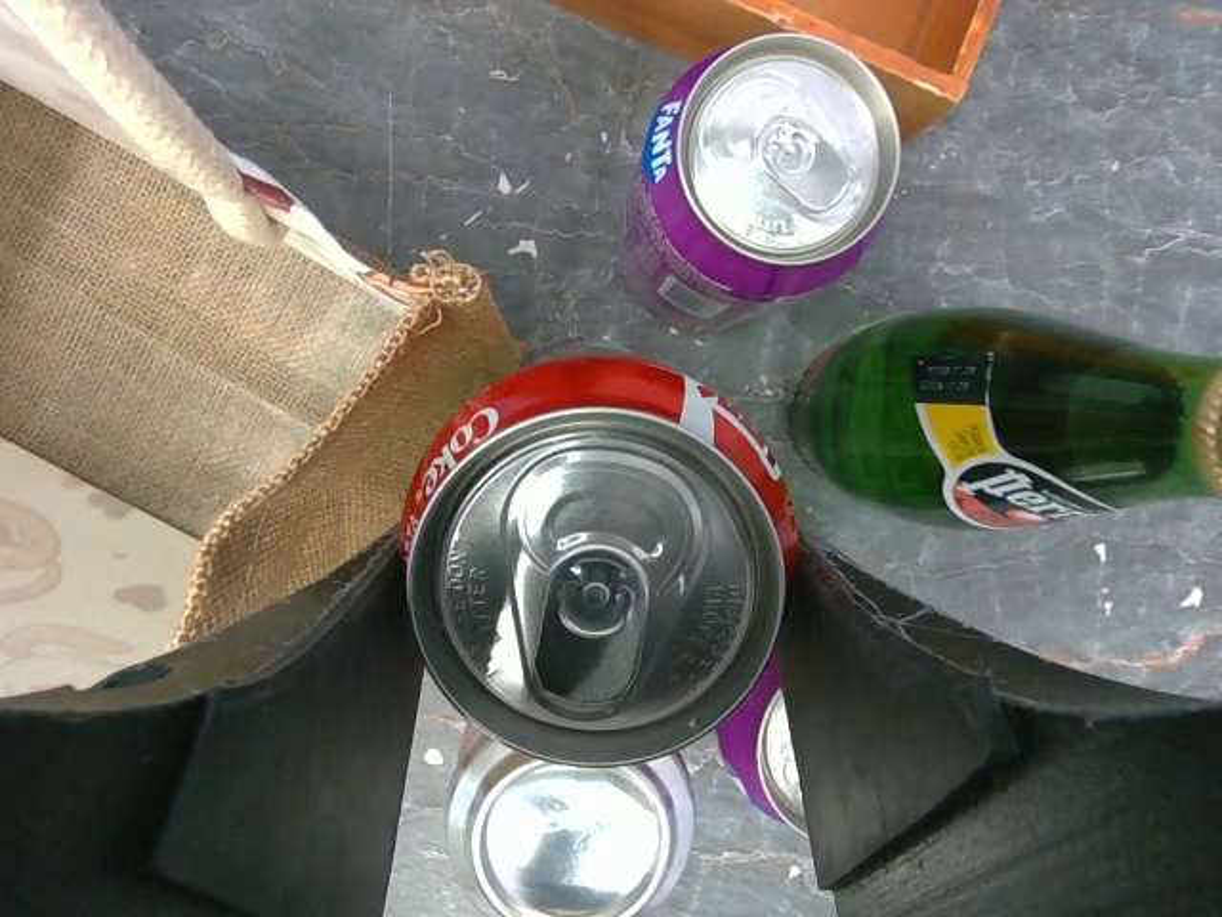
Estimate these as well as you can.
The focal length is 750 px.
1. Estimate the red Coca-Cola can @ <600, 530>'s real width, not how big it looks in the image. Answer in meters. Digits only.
0.060
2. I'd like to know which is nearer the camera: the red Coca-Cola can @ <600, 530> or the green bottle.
red Coca-Cola can
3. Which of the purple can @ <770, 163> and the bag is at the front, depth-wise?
purple can
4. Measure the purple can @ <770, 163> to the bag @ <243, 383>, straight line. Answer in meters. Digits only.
0.207
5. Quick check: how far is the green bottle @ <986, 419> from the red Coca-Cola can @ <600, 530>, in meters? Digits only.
0.112
